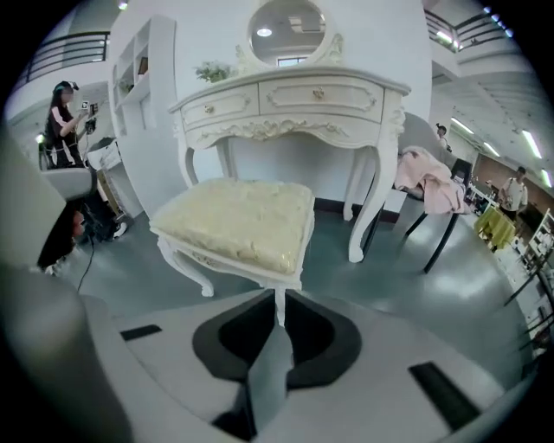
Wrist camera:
nearest pick (the surface at 314,134, the surface at 208,133)	the surface at 314,134
white dressing table (x, y)	294,104
